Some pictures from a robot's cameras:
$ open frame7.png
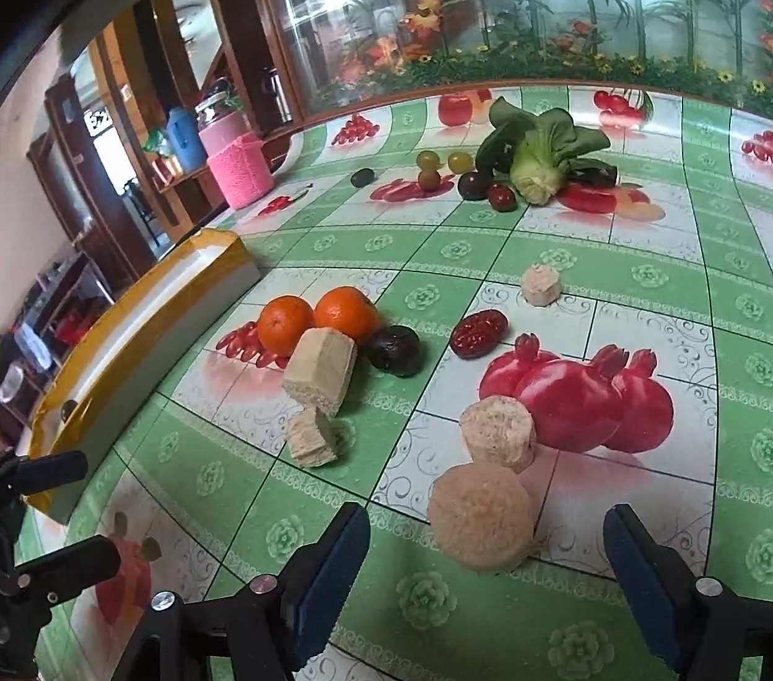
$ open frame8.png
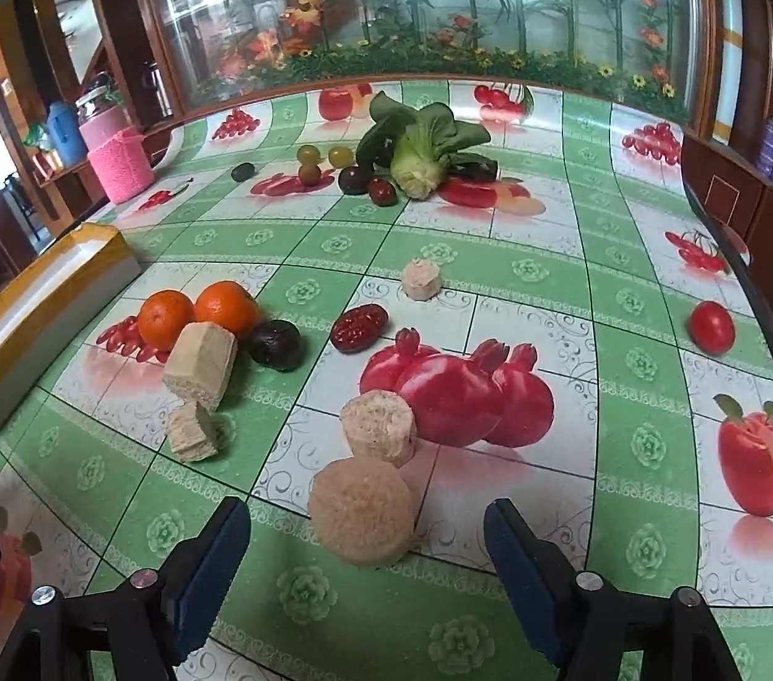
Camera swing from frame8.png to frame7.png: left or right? left
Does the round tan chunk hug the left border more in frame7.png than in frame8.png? no
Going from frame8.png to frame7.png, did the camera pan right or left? left
